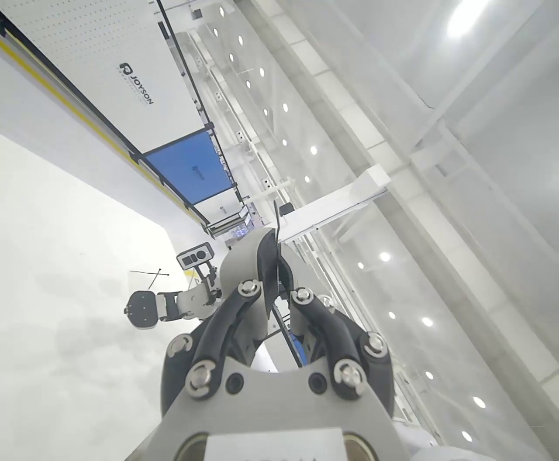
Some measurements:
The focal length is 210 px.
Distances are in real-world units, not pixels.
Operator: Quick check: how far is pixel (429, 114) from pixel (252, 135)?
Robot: About 4.67 m
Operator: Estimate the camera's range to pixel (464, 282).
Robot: About 2.91 m
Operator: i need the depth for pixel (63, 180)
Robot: About 0.43 m
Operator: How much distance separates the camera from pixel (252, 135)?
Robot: About 6.15 m
